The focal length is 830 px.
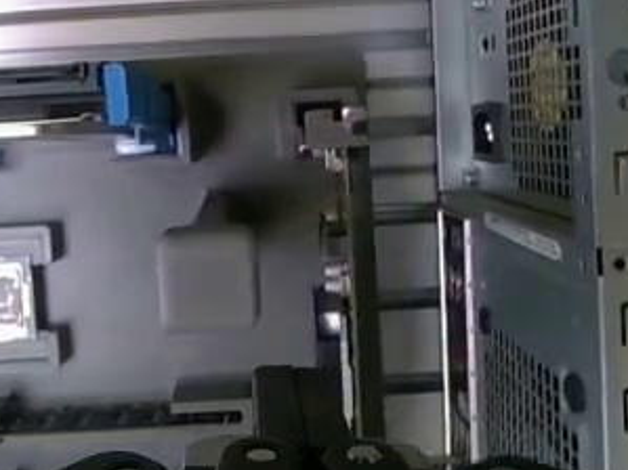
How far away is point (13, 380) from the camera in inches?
14.63

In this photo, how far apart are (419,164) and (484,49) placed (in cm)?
6.3

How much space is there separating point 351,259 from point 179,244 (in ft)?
0.277

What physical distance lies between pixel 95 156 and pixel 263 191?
0.077 meters

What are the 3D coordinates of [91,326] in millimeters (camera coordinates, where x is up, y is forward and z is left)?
(-41, 372, 100)

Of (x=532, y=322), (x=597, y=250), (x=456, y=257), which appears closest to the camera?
(x=597, y=250)

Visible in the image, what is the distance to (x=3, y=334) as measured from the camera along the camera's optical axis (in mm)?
359

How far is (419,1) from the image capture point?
374 millimetres

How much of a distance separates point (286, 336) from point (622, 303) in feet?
0.613

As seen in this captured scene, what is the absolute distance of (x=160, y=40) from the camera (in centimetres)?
36.7

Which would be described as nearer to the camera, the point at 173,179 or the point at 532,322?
the point at 532,322

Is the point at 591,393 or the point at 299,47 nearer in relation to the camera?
the point at 591,393

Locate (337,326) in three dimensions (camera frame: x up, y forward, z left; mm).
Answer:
(-33, 311, -8)

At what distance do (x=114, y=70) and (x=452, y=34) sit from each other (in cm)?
20.1

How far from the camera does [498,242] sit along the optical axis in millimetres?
294

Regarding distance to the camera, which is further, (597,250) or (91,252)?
(91,252)

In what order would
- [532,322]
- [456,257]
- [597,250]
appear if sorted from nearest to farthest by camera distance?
[597,250]
[532,322]
[456,257]

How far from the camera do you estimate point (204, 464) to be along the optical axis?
12.0 cm

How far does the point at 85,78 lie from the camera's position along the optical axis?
0.216 metres

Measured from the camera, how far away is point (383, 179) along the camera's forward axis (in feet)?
1.257

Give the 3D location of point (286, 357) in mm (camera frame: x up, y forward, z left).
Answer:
(-54, 382, 13)

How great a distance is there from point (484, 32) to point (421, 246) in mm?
102

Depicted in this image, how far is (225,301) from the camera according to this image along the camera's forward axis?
0.238 meters
